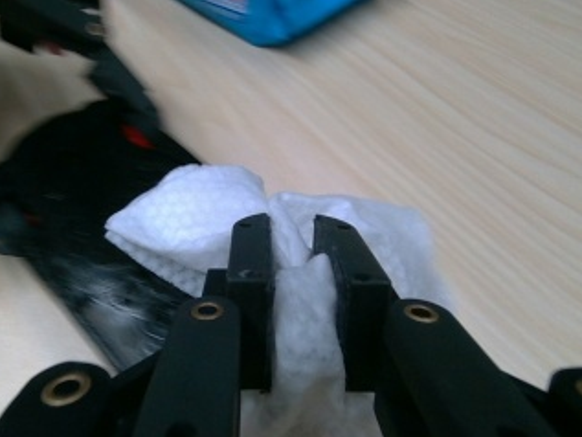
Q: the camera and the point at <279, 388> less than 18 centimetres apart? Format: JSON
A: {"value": true}
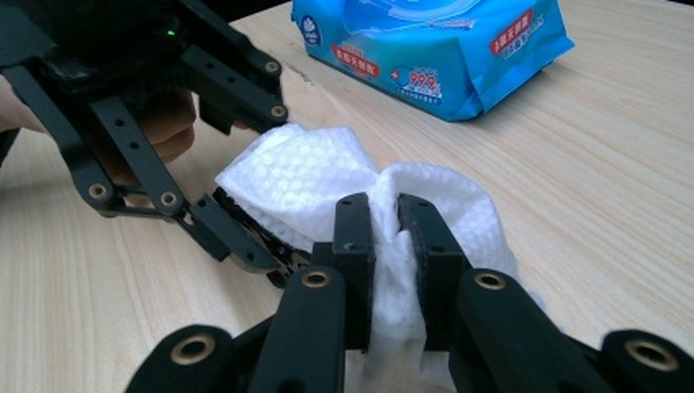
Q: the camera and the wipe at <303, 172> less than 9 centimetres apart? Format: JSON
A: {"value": false}
